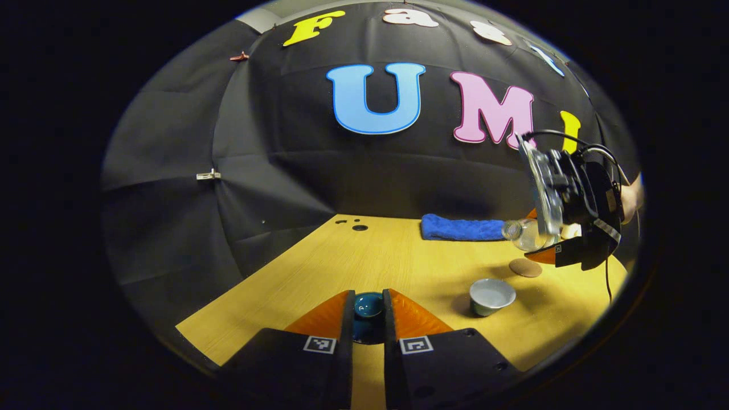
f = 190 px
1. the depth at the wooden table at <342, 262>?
40 cm
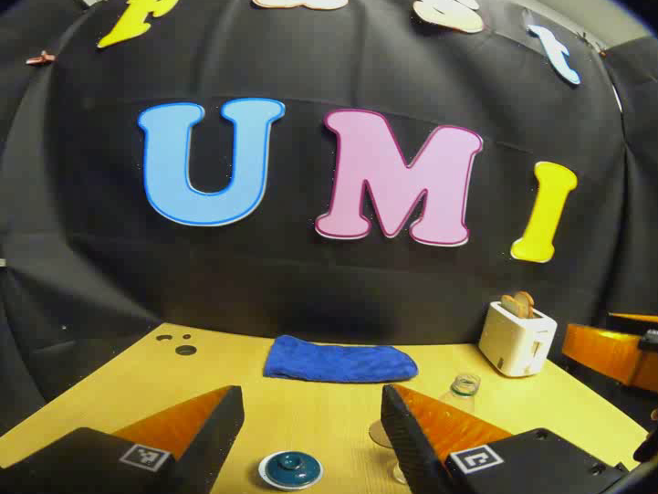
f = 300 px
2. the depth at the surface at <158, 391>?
44 cm
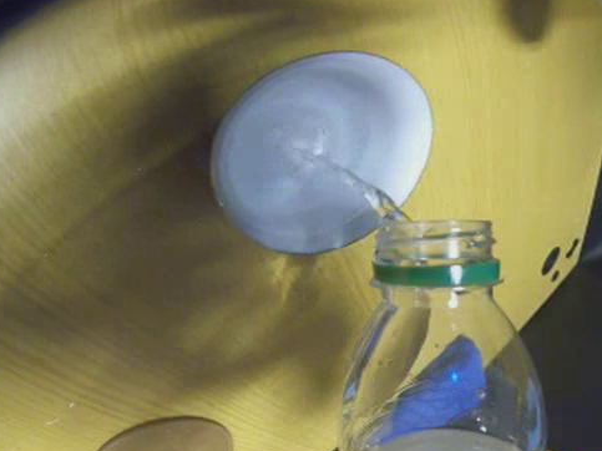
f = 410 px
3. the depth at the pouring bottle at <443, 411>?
8 cm
